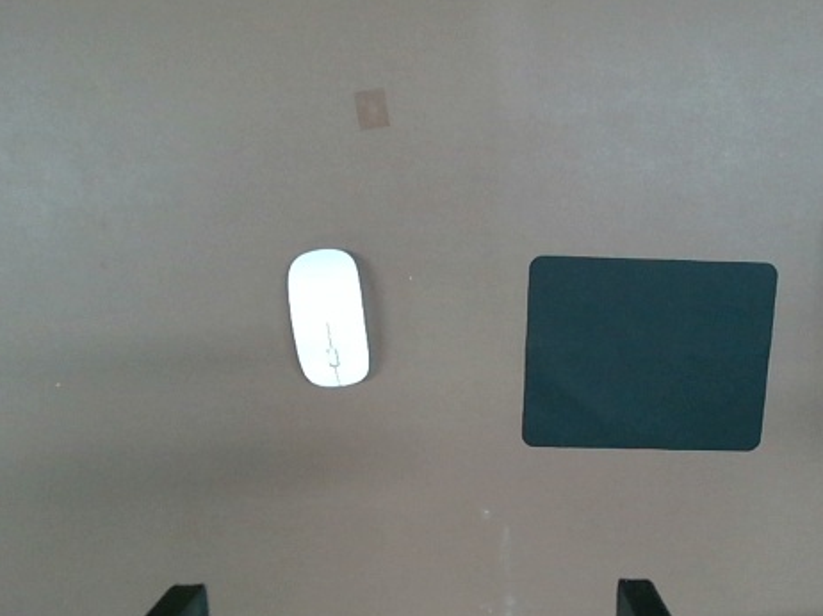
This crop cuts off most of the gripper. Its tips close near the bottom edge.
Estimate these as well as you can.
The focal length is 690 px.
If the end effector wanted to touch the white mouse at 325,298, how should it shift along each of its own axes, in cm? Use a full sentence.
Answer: The three-part move needed to put the fingertips on the white mouse at 325,298 is 9.9 cm to the left, 5.6 cm up and 39.8 cm forward.
